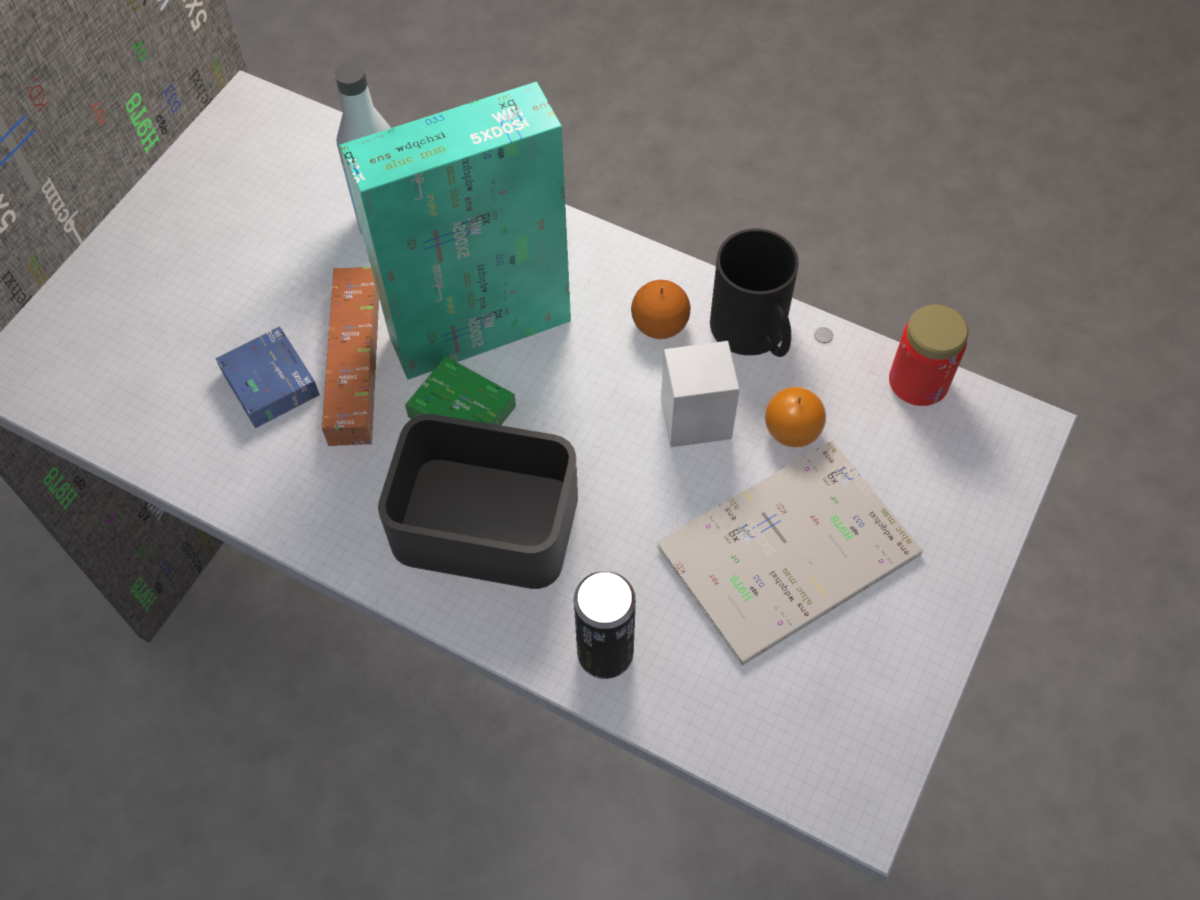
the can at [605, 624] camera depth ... 1.1 m
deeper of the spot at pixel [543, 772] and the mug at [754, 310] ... the spot at pixel [543, 772]
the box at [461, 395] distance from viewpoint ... 1.3 m
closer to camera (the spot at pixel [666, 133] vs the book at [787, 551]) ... the book at [787, 551]
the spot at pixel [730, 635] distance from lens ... 1.2 m
